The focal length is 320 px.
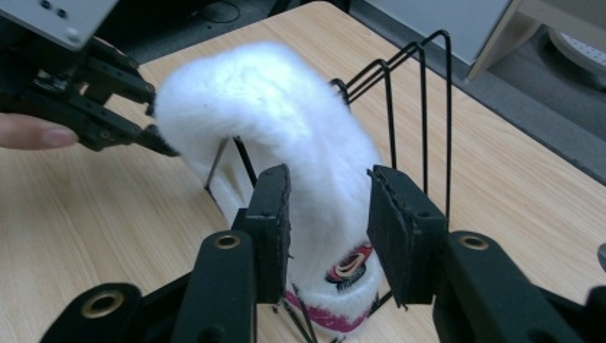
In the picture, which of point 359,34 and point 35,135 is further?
point 359,34

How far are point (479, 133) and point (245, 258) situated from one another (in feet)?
1.349

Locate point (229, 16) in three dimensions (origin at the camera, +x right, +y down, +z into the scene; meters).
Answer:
(-0.369, -0.775, 1.564)

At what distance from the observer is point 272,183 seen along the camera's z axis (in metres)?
0.089

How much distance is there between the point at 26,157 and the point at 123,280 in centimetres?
18.9

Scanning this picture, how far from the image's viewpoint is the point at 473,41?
126.3 cm

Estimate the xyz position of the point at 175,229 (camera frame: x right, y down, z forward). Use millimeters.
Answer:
(-121, 55, 299)

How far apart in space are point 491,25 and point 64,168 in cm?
140.6

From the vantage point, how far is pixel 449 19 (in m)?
1.294

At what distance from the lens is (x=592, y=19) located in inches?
38.45

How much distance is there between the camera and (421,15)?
137.8cm

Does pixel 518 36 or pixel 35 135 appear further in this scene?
pixel 518 36

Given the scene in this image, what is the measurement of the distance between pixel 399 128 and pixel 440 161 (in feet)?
0.207

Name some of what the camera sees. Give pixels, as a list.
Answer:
- draped cloth (316, 149)

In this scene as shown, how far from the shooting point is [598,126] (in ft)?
4.080

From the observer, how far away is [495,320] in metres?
0.048

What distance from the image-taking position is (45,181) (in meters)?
0.318

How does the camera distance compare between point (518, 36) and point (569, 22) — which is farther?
point (518, 36)
